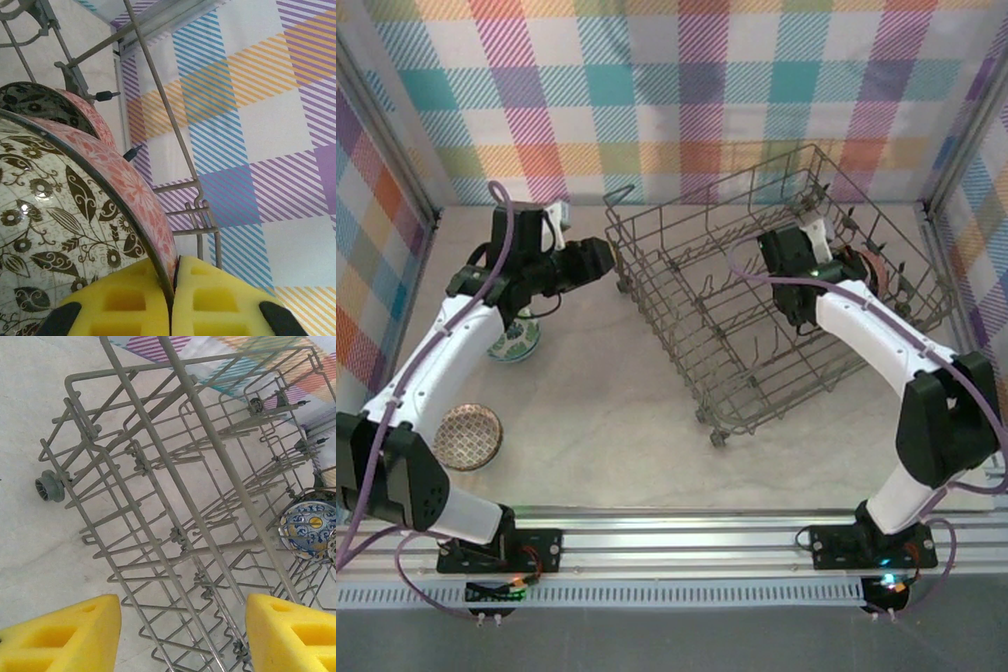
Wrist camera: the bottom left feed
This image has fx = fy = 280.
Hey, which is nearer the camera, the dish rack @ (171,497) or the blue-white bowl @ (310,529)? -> The dish rack.
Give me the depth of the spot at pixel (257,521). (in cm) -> Around 13.4 cm.
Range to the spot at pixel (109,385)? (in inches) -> Around 15.9 in.
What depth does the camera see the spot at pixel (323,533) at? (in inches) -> Around 20.1 in.
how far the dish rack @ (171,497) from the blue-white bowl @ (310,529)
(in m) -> Around 0.298 m.
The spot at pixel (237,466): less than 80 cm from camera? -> Yes.
